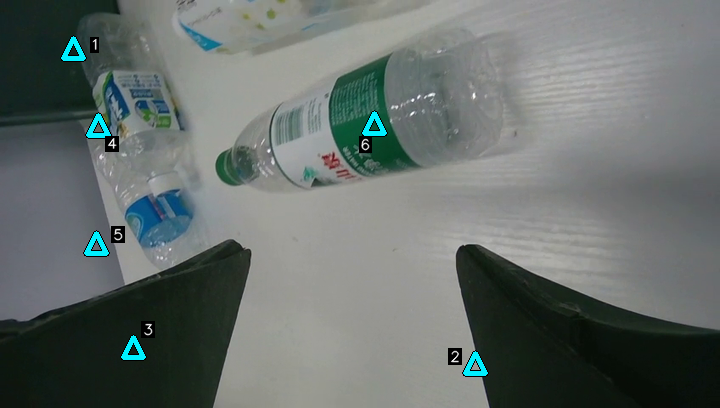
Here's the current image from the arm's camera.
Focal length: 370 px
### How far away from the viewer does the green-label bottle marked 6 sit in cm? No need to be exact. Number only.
18

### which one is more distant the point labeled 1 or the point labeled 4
point labeled 4

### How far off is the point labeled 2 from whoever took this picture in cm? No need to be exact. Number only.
25

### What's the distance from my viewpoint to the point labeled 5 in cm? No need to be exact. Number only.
68

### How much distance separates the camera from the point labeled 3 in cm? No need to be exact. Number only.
7

